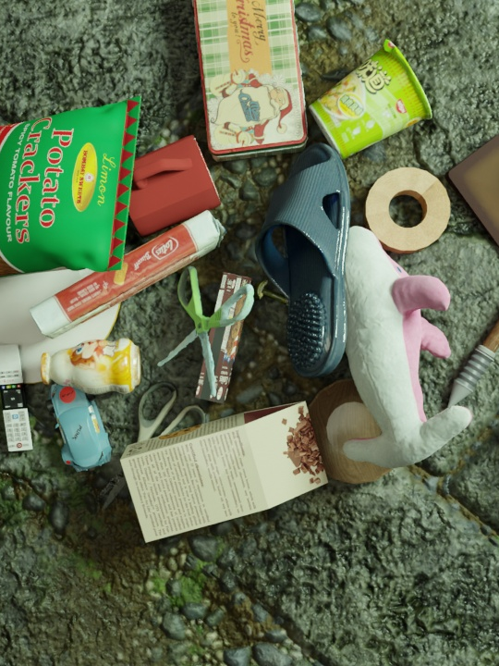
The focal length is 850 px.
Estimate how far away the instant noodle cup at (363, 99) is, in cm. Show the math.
Endpoints: (320, 129), (415, 75)
Actual size ~ 12.1 cm
Size in the image = sqrt((415 - 320)**2 + (129 - 75)**2) = 109 px
Distance from the camera = focal length * actual size / size in the image = 850 * 12.1 / 109 = 94.4 cm
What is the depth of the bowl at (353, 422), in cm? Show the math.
Endpoints: (334, 381), (364, 483)
Actual size ~ 11.9 cm
Size in the image = sqrt((364 - 334)**2 + (483 - 381)**2) = 106 px
Distance from the camera = focal length * actual size / size in the image = 850 * 11.9 / 106 = 95.4 cm
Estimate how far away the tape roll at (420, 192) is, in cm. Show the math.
Endpoints: (407, 167), (407, 253)
Actual size ~ 9.7 cm
Size in the image = 253 - 167 = 86 px
Distance from the camera = focal length * actual size / size in the image = 850 * 9.7 / 86 = 95.9 cm
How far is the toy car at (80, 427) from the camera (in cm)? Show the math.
Endpoints: (70, 386), (87, 469)
Actual size ~ 9.8 cm
Size in the image = sqrt((87 - 70)**2 + (469 - 386)**2) = 85 px
Distance from the camera = focal length * actual size / size in the image = 850 * 9.8 / 85 = 98.0 cm
